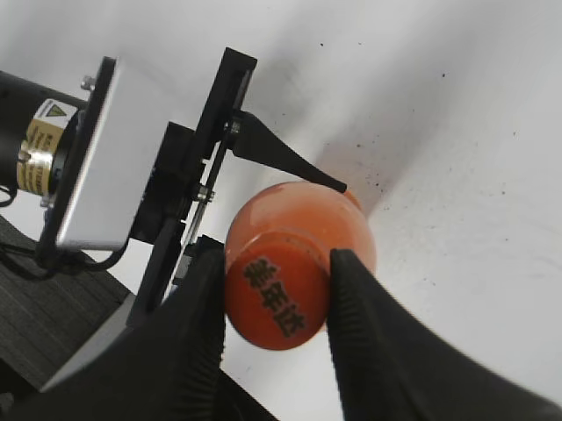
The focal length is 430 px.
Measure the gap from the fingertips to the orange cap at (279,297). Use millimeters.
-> 8 mm
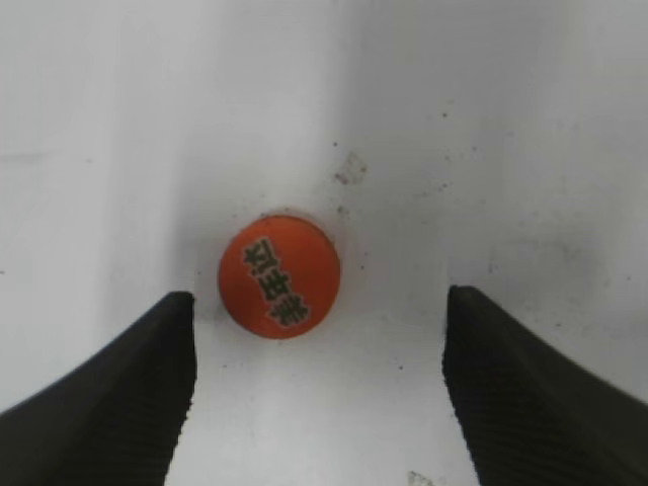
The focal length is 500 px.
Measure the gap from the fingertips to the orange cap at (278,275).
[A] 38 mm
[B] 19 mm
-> B
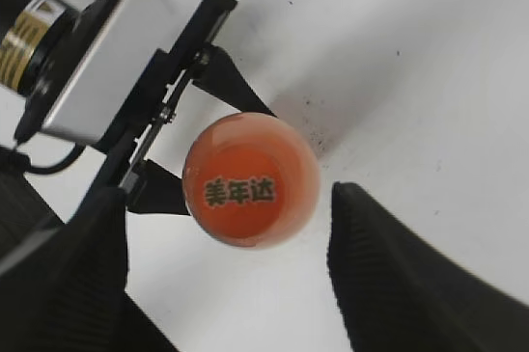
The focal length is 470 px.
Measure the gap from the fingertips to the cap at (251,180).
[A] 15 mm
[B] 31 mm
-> B
